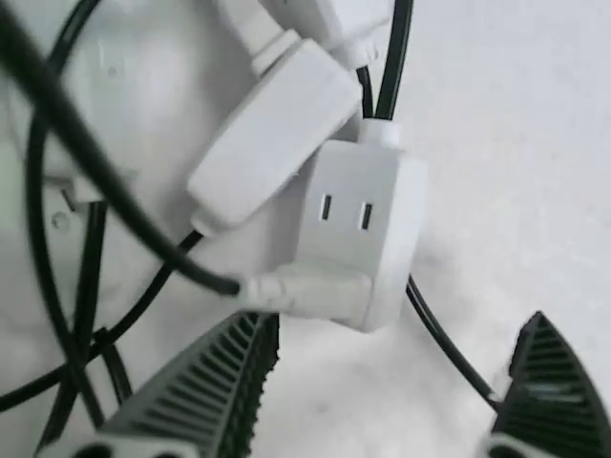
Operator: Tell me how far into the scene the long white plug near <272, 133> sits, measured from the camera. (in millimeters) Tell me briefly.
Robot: Somewhere near 114 mm.
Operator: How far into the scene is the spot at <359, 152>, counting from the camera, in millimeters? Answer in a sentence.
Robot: The depth is 117 mm.
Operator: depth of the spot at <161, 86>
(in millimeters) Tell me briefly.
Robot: 143 mm.
